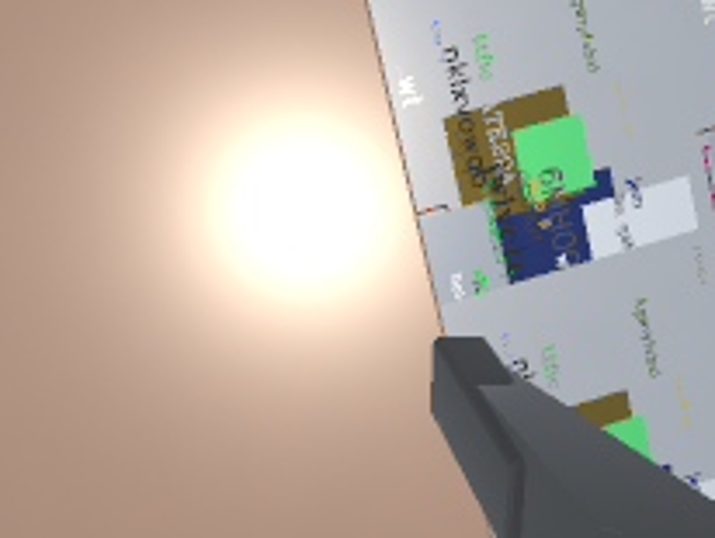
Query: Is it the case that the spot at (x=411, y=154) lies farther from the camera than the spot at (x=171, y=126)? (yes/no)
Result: yes
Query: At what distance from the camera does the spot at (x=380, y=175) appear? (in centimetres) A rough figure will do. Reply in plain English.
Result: 49 centimetres from the camera.
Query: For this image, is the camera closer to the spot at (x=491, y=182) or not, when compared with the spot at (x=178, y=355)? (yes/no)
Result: no
